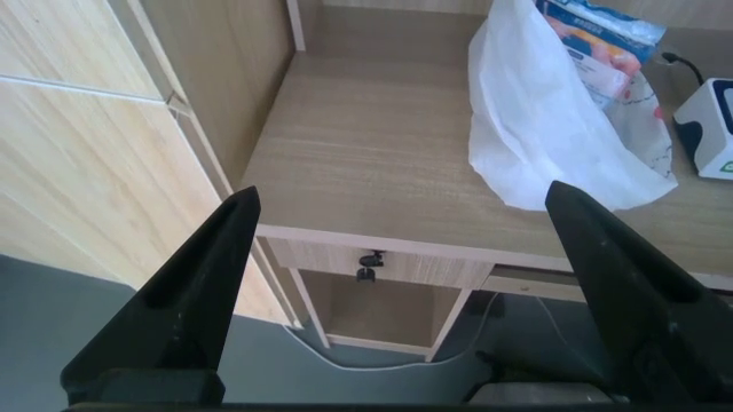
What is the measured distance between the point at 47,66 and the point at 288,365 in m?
0.832

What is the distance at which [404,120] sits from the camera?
50.1cm

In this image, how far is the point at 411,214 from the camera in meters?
0.418

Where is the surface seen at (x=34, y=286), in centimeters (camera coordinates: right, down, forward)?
(-102.1, 22.7, 116.2)

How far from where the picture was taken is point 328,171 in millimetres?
453

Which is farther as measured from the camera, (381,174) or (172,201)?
(172,201)

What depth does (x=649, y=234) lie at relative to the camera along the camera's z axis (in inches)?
16.03

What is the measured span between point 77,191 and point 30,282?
0.891m

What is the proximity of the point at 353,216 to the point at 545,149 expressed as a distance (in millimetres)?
211

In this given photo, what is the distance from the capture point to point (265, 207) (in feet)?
1.394

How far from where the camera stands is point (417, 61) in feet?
1.887

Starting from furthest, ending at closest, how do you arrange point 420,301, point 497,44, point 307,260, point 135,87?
point 420,301
point 307,260
point 497,44
point 135,87

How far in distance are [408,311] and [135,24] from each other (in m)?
0.806

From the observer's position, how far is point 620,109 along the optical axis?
0.473 metres

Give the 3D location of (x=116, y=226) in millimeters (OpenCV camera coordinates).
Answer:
(-428, 22, 647)

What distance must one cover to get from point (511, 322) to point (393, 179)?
2.543 feet

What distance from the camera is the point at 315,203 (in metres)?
0.427

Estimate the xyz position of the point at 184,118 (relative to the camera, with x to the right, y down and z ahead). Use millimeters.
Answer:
(-189, -100, 395)

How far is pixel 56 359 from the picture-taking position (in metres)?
1.036

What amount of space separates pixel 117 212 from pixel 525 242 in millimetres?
601

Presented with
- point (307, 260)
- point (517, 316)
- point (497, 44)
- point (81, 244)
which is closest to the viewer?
point (497, 44)

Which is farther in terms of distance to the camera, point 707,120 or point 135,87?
point 707,120

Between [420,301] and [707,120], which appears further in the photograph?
[420,301]
